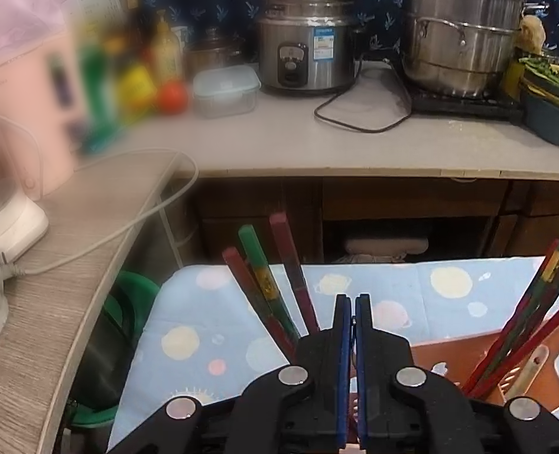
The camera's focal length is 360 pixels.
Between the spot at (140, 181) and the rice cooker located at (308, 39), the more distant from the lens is the rice cooker located at (308, 39).
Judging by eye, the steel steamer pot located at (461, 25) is 57.6 cm from the camera.
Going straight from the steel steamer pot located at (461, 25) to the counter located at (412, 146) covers 28.3 cm.
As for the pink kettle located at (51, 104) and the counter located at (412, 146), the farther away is the counter.
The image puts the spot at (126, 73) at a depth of 82.5 cm.
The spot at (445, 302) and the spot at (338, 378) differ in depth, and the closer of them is the spot at (338, 378).
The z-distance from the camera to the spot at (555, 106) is 55.5 cm.
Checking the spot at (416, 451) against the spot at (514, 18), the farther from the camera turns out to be the spot at (514, 18).
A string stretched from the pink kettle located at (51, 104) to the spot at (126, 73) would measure 36.6 cm.
